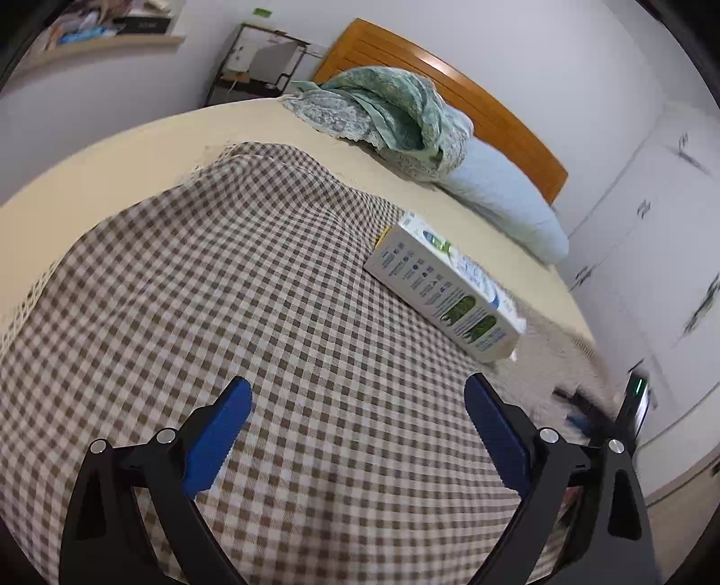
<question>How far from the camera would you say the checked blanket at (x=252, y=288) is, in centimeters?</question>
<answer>21.3</answer>
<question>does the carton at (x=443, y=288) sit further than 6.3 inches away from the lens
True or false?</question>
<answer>True</answer>
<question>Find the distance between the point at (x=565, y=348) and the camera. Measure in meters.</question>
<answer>0.583</answer>
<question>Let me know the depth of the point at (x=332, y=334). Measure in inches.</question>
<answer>8.9</answer>
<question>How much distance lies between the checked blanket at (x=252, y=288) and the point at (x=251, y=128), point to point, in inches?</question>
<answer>18.0</answer>
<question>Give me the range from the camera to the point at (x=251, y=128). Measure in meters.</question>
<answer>0.470</answer>
